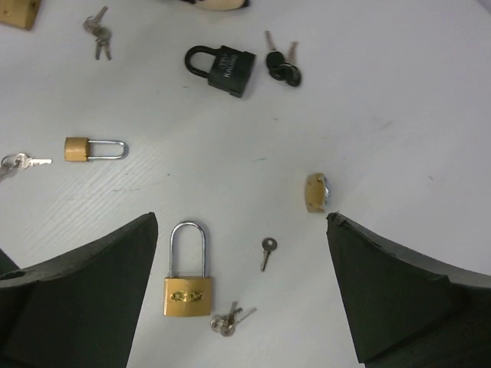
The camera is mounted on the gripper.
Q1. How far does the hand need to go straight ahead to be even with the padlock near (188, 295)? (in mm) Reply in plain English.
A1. Depth-wise, along the approach, the padlock near (188, 295) lies in front of the fingers by 41mm.

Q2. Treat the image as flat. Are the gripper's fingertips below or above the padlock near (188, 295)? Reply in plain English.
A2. The gripper's fingertips appear above the padlock near (188, 295) in the image.

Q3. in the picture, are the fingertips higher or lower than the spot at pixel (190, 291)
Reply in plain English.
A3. In the picture, the fingertips appear higher than the spot at pixel (190, 291).

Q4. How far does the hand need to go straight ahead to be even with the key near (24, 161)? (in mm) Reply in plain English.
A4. Depth-wise, along the approach, the key near (24, 161) lies in front of the fingers by 177mm.

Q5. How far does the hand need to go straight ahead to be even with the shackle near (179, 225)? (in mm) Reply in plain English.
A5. Depth-wise, along the approach, the shackle near (179, 225) lies in front of the fingers by 116mm.

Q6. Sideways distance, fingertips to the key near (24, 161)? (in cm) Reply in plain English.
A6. The arm's lateral step to align the jaws with the key near (24, 161) is 27.4cm to the left.

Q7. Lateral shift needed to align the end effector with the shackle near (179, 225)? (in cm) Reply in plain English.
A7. Centering the tool tip on the shackle near (179, 225) calls for a sideways translation of 8.0cm to the left.

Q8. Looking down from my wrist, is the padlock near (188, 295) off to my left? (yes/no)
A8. yes

